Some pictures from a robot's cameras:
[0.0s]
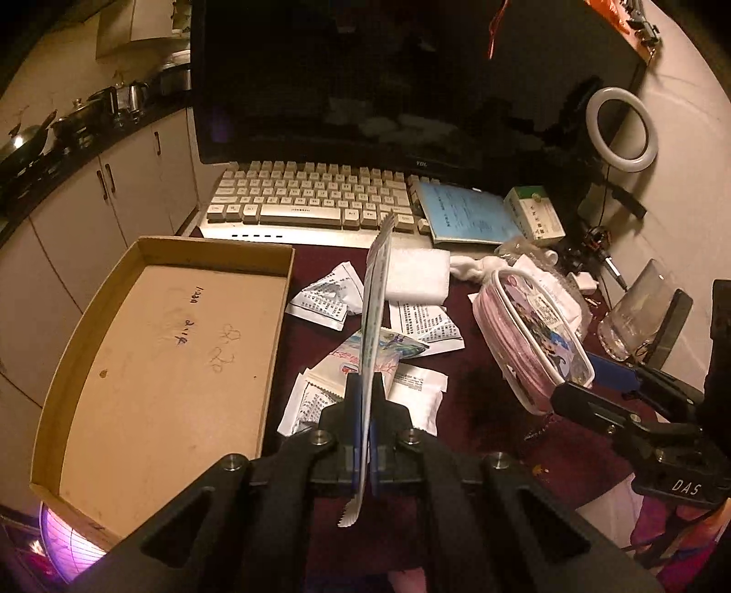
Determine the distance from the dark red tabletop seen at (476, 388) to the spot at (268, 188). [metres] 0.358 m
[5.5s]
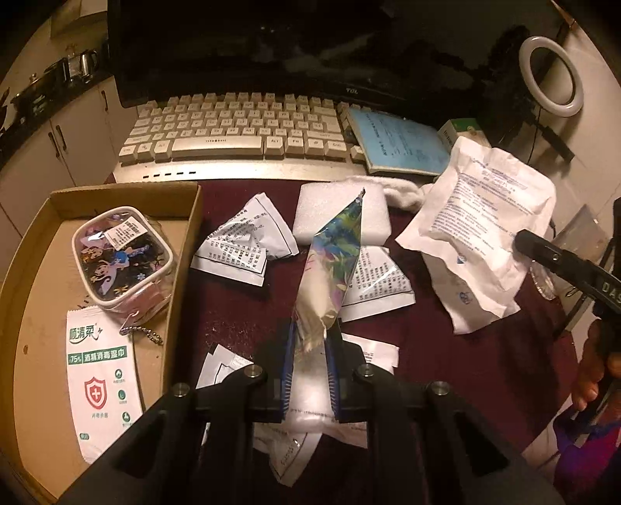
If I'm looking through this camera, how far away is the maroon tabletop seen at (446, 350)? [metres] 0.167 m
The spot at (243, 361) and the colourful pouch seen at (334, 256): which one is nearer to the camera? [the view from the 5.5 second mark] The colourful pouch seen at (334, 256)
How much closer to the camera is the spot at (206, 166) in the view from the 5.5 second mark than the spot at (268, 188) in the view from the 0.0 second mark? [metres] 0.120 m
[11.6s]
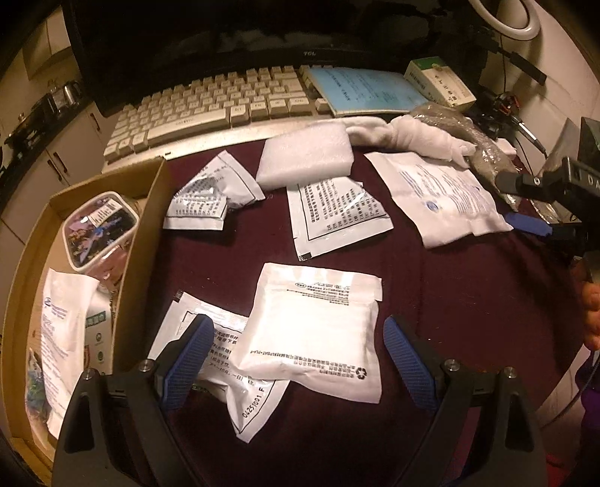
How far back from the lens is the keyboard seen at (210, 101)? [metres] 0.237 m
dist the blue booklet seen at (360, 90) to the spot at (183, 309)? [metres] 0.315 m
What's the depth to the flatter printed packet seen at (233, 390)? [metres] 0.096 m
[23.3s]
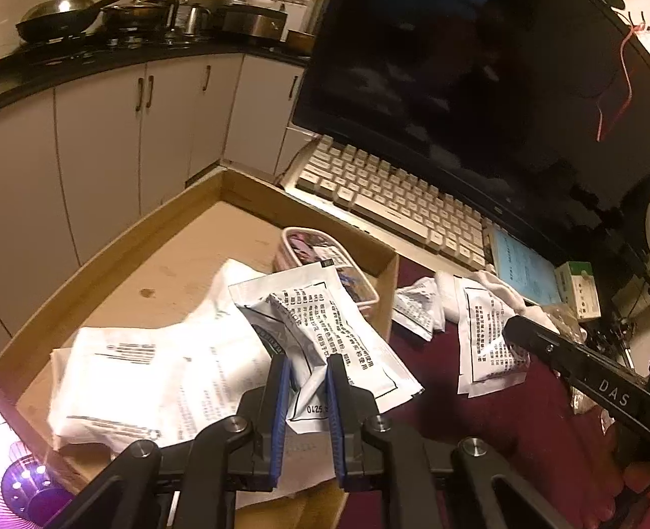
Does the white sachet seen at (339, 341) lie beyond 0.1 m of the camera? Yes
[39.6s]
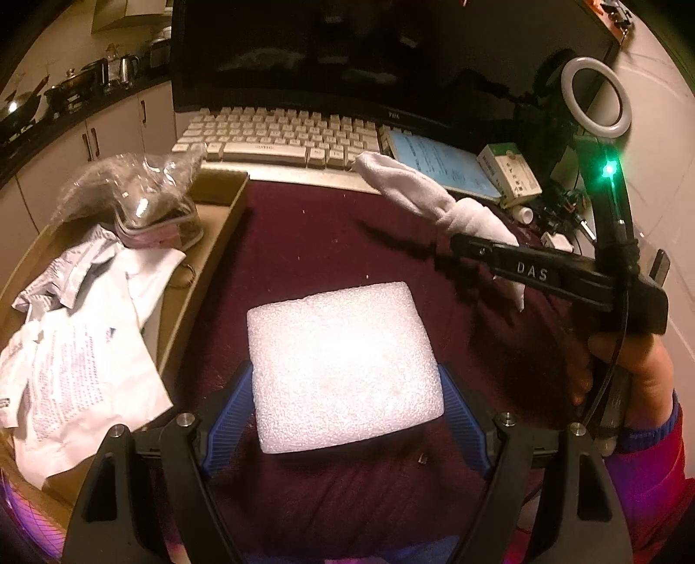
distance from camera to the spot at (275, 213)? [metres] 0.248 m
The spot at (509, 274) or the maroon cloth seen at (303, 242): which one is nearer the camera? The spot at (509, 274)
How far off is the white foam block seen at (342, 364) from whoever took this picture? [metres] 0.109 m
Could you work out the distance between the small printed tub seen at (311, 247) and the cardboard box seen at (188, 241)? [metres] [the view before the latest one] 0.115 m
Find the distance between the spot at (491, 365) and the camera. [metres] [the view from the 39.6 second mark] 0.187 m
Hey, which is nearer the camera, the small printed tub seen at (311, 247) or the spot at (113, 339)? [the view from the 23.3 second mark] The spot at (113, 339)
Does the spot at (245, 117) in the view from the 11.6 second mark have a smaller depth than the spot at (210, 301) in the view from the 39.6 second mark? No
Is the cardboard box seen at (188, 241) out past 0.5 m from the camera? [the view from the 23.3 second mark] No
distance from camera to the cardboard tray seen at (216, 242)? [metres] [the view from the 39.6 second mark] 0.165 m
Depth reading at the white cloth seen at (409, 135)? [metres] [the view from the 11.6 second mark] 0.200 m
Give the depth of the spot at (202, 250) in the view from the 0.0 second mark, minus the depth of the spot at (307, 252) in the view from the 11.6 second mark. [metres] 0.113 m
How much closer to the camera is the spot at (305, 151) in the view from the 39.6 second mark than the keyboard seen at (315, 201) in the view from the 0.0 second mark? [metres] 0.059 m
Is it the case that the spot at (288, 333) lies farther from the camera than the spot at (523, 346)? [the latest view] No
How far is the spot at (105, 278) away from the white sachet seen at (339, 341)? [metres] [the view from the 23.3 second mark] 0.179 m
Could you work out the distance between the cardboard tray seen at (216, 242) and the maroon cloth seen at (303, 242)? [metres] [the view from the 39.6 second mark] 0.083 m
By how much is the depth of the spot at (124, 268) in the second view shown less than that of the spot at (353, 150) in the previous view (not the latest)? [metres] 0.324 m
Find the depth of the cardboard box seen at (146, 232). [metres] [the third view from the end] 0.134 m
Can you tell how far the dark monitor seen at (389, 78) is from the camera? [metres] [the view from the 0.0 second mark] 0.291 m
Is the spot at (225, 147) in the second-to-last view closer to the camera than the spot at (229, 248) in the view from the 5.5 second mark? No
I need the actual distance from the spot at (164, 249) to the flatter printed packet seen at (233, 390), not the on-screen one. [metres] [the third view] 0.118 m
